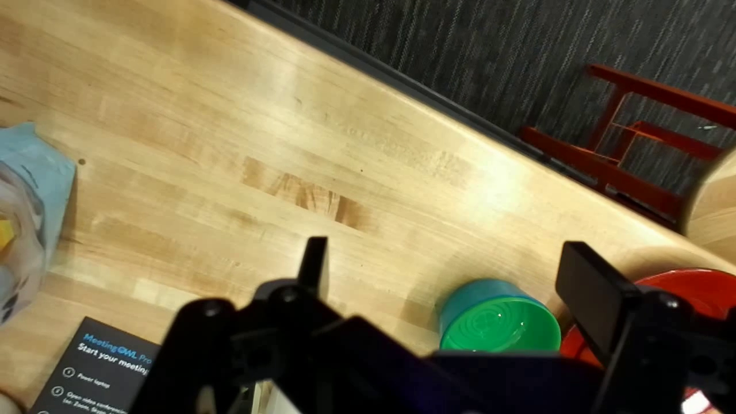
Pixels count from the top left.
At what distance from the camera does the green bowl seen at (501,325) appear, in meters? 0.456 meters.
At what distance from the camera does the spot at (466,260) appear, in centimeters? 43.1 centimeters.
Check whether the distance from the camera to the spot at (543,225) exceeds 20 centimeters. Yes.
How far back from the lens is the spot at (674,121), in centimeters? 146.7 centimeters.
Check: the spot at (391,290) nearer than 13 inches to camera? No.
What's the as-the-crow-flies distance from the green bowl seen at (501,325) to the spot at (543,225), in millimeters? 120 millimeters.
